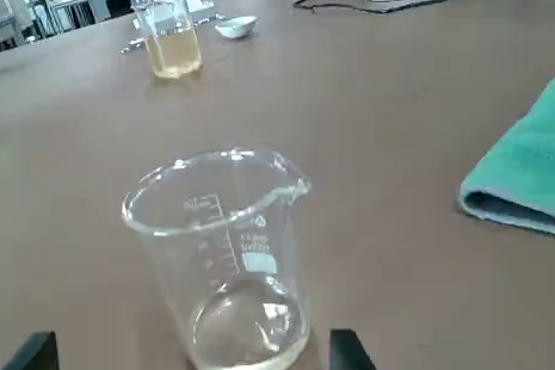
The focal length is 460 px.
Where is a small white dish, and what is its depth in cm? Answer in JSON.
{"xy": [236, 28], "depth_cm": 73.8}
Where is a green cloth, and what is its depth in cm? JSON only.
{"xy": [538, 180], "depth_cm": 21.7}
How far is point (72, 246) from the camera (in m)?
0.292
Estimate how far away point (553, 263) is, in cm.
18.5
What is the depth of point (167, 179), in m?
0.182
